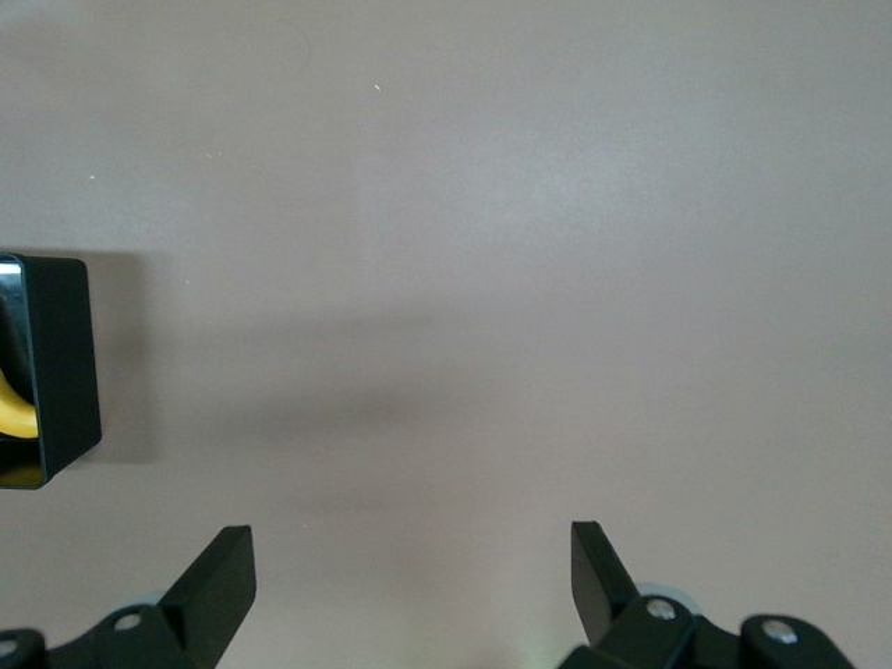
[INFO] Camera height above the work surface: 60.7 cm
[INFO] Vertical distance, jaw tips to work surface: 45.7 cm
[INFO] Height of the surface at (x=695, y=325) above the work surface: 0.0 cm
